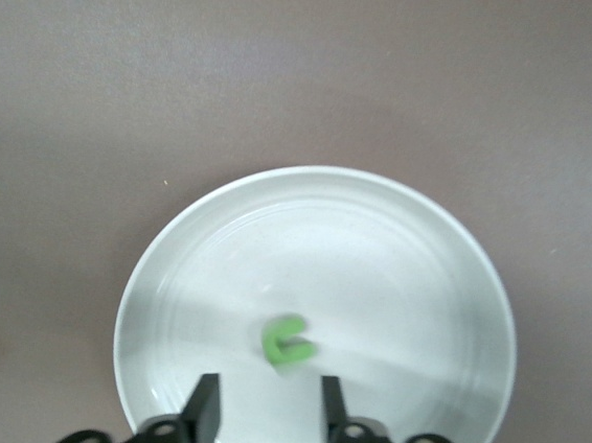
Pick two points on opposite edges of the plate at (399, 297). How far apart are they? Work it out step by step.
True size ≈ 19.3 cm
Opposite edges: (116, 377), (500, 283)
Size in pixels = sqrt((500 - 116)^2 + (377 - 283)^2) = 395 px
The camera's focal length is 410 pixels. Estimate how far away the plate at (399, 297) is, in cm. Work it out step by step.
Depth = focal length * true size / size in pixels = 410 * 19.3 / 395 = 20.0 cm
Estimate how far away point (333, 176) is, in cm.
18.4
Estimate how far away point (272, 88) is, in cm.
20.1
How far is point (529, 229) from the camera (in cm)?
20.9
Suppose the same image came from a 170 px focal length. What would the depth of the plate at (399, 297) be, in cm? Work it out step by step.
Depth = focal length * true size / size in pixels = 170 * 19.3 / 395 = 8.3 cm
